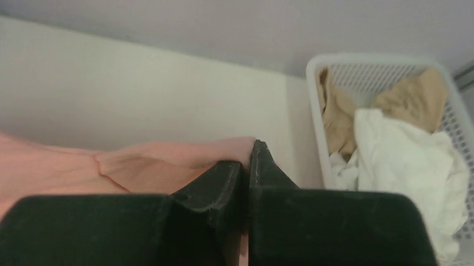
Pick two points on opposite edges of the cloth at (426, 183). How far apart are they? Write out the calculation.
Physical size ≈ 22.9 cm
Edge pixels: (355, 118), (466, 219)
Size in the image = √((466 − 355)² + (219 − 118)²) = 150 px
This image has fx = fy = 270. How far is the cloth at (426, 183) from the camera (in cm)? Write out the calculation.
Depth = focal length × physical size / size in the image = 270 × 22.9 / 150 = 41.2 cm
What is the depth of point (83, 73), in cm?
46.1
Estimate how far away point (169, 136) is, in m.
0.444
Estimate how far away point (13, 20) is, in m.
0.480
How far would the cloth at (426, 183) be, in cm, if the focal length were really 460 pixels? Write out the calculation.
Depth = focal length × physical size / size in the image = 460 × 22.9 / 150 = 70.2 cm
